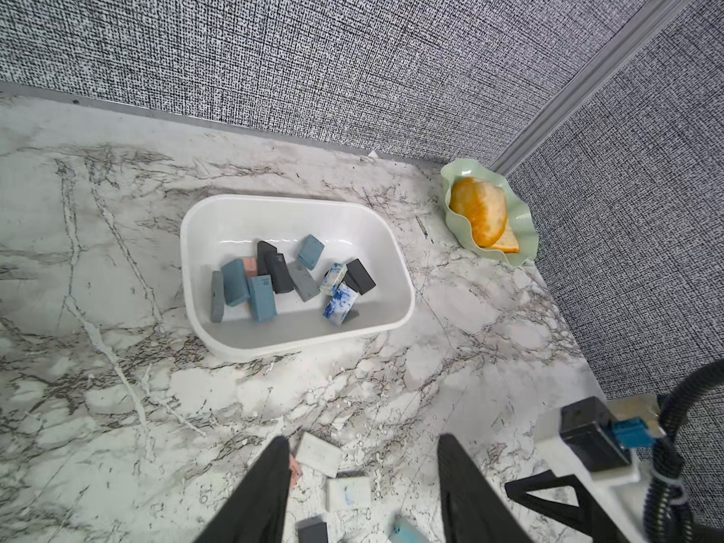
[request] If a tool must reach the black eraser at (x=356, y=272) from the side facing the blue eraser at (x=236, y=289), is that right or left, from the camera's view?
[reply] left
[request] If the wrist camera were aimed at the blue eraser at (x=236, y=289), which way should it pan to aim at the black eraser at (x=356, y=272), right or left?
[reply] right
